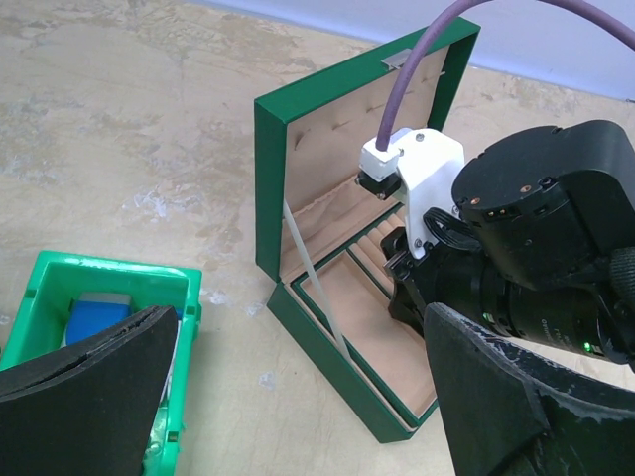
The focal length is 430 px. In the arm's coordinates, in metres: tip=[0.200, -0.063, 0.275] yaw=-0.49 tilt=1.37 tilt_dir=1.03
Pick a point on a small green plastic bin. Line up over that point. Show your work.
Small green plastic bin: at (67, 275)
Going straight down, the gripper lands at: (228, 419)
Offset right in the image ≈ -0.139 m
Offset up in the image ≈ 0.088 m
Image right, in the arm's axes = (cos(yaw), sin(yaw)) = (cos(-0.49), sin(-0.49)) = (0.882, -0.471)
Image up, in the arm's axes = (-sin(yaw), cos(yaw)) = (0.471, 0.882)
Move = offset right * image right + offset up * image up = -0.139 * (0.882, -0.471) + 0.088 * (0.471, 0.882) = (-0.081, 0.143) m
New position = tip + move = (0.200, -0.063) + (-0.081, 0.143) = (0.119, 0.080) m
Length of the move = sqrt((-0.081)^2 + 0.143^2) = 0.164 m
Already lined up (within 0.02 m)? 0.164 >= 0.02, so no
